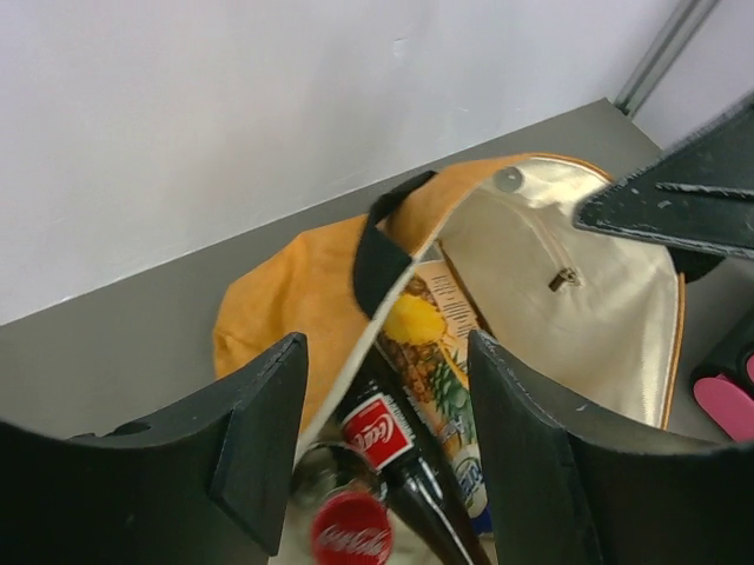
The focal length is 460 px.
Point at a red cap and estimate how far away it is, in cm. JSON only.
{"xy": [351, 532], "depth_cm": 14.5}
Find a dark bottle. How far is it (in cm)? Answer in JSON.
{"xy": [378, 418], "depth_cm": 32.8}
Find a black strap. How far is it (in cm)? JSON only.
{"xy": [381, 261], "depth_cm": 19.8}
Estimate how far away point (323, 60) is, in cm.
36.3
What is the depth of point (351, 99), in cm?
41.4
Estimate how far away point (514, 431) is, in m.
0.091
